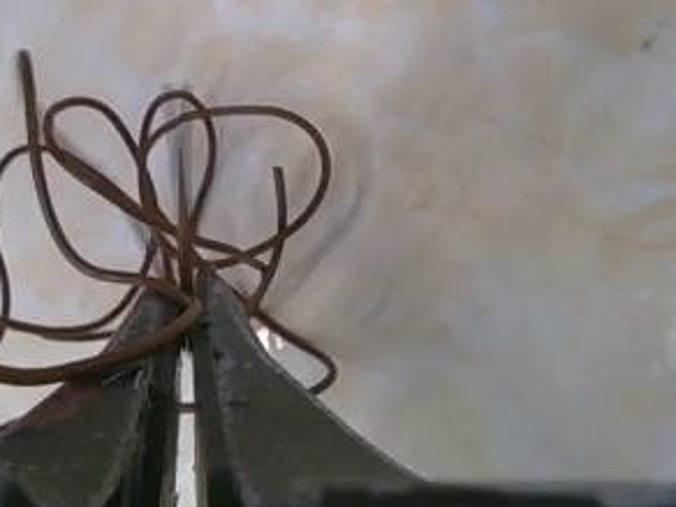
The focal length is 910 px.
Of the surface at <72, 5> and the surface at <387, 77>, the shallower in depth is the surface at <387, 77>.
Of the surface at <538, 253> and the surface at <158, 253>, the shallower in depth is the surface at <538, 253>.
The surface at <126, 207> has a depth from the camera of 216 mm.
A straight line from the surface at <158, 253> to the surface at <424, 179> would be 67 mm long.
The Euclidean distance from the surface at <126, 207> to the surface at <72, 5> measures 60 mm.
The range from the camera to the surface at <429, 441> is 178 mm.
